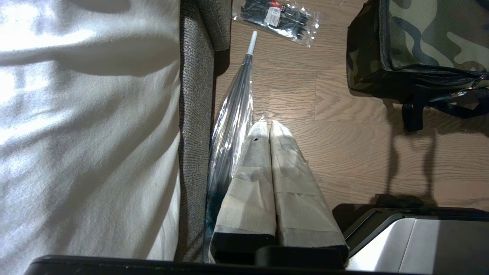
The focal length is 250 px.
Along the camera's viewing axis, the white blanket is fifteen centimetres out.
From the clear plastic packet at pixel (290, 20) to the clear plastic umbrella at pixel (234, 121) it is thirty-one centimetres.
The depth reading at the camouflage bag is forty-eight centimetres.
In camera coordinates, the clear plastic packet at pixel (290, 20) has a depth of sixty-six centimetres.
